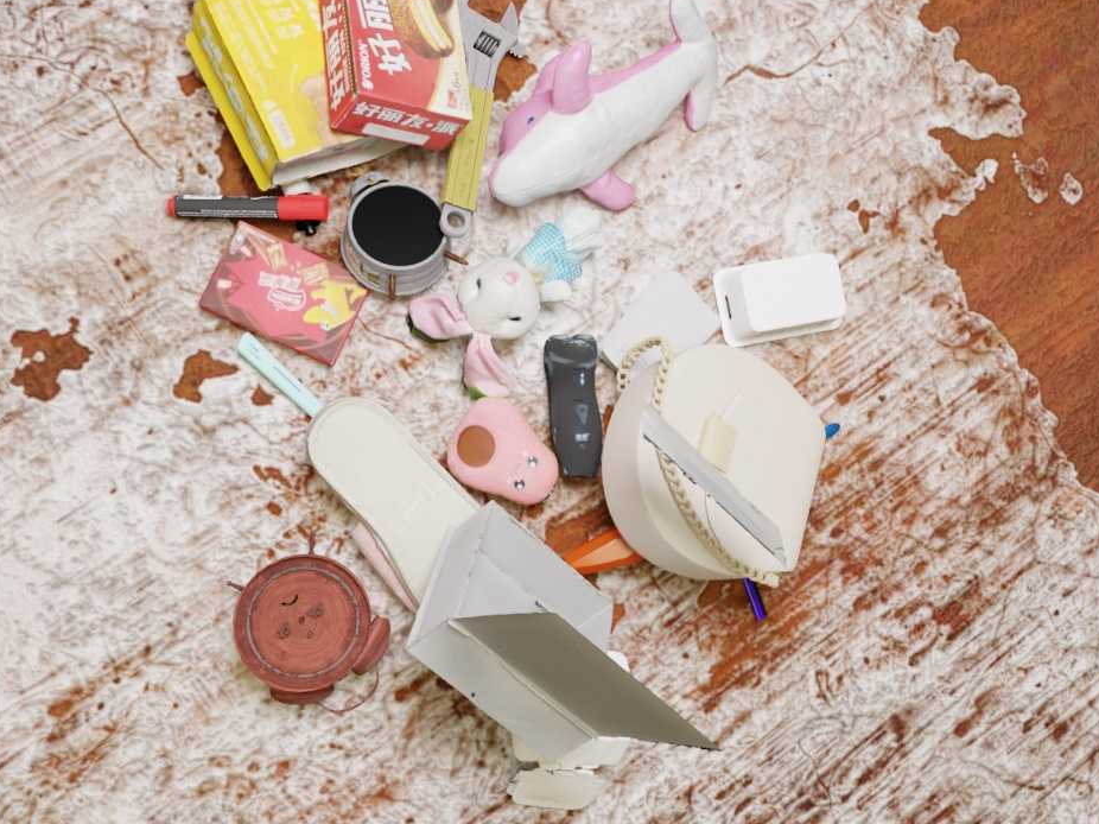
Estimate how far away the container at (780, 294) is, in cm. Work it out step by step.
Opposite edges: (717, 310), (842, 287)
True span across the view ≈ 12.8 cm
Span in the image = sqrt((842 - 717)^2 + (310 - 287)^2) = 127 px
Focal length ≈ 1090 px
Distance from the camera = focal length * true span / span in the image = 1090 * 12.8 / 127 = 109.9 cm
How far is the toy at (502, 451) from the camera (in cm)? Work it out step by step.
Opposite edges: (453, 431), (558, 475)
True span across the view ≈ 10.8 cm
Span in the image = sqrt((558 - 453)^2 + (475 - 431)^2) = 114 px
Distance from the camera = focal length * true span / span in the image = 1090 * 10.8 / 114 = 103.3 cm
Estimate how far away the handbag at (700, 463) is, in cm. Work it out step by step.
Opposite edges: (712, 343), (712, 581)
True span across the view ≈ 22.2 cm
Span in the image = 581 - 343 = 238 px
Distance from the camera = focal length * true span / span in the image = 1090 * 22.2 / 238 = 101.7 cm
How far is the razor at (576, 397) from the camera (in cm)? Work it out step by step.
Opposite edges: (569, 335), (578, 478)
True span across the view ≈ 13.7 cm
Span in the image = sqrt((578 - 569)^2 + (478 - 335)^2) = 143 px
Distance from the camera = focal length * true span / span in the image = 1090 * 13.7 / 143 = 104.4 cm
